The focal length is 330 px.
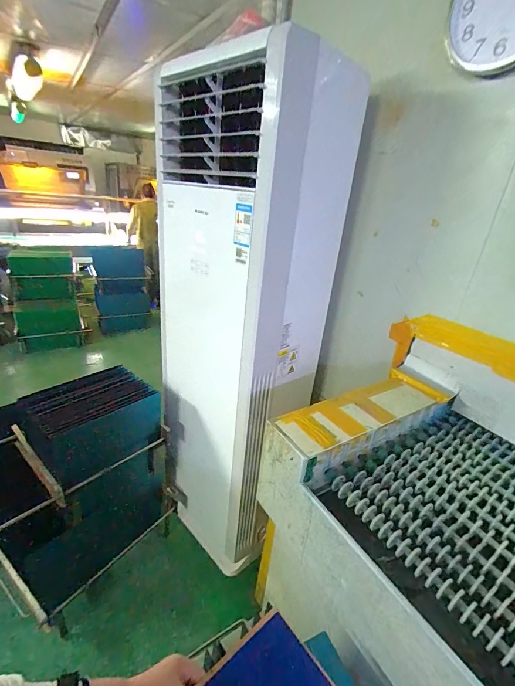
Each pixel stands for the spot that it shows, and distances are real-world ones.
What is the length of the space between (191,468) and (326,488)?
3.356 feet

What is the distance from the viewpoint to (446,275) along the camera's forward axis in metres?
0.975

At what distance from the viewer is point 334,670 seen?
1.820 ft

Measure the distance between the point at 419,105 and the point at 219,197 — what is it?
646mm

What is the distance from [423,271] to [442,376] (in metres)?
0.335

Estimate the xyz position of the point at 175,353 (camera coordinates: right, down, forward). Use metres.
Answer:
(-0.378, 0.047, 1.531)

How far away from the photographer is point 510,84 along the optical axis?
31.39 inches

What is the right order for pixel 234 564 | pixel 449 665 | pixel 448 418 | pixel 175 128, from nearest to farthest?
1. pixel 449 665
2. pixel 448 418
3. pixel 175 128
4. pixel 234 564

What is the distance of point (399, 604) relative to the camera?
1.756ft

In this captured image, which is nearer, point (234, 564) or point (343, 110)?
point (343, 110)

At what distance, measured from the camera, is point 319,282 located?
1.145 metres

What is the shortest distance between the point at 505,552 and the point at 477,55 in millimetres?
1136

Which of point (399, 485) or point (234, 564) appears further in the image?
point (234, 564)

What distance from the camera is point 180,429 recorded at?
5.341 ft

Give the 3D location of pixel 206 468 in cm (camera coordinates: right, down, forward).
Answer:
(-25.7, 63.1, 166.3)

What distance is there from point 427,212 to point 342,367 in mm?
612

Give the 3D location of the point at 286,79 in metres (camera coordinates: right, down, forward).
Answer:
(0.069, -0.631, 0.793)

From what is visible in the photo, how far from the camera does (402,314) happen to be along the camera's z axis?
1.116m

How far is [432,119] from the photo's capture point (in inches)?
37.75

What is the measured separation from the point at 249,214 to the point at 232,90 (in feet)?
1.050

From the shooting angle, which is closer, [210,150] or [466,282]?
[466,282]

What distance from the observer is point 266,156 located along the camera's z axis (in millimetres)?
867

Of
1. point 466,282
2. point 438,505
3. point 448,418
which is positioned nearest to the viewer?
point 438,505
